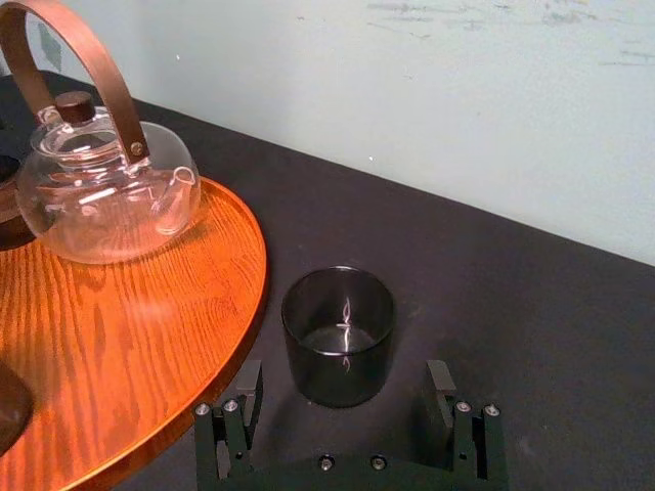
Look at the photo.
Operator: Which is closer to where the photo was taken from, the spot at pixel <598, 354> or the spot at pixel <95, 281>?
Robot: the spot at pixel <598, 354>
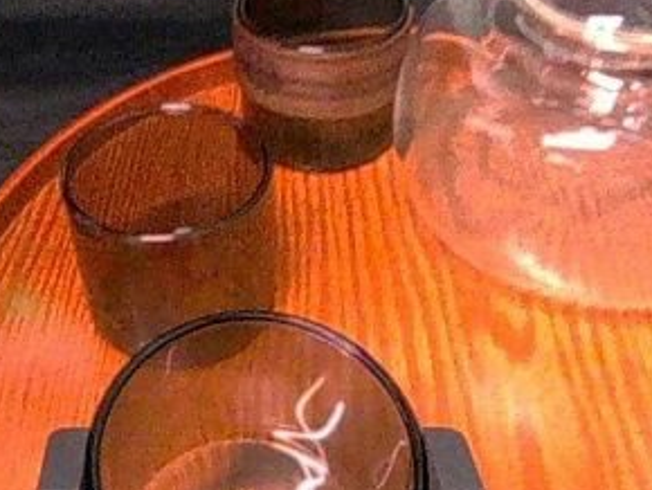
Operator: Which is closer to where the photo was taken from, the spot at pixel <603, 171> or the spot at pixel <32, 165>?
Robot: the spot at pixel <603, 171>
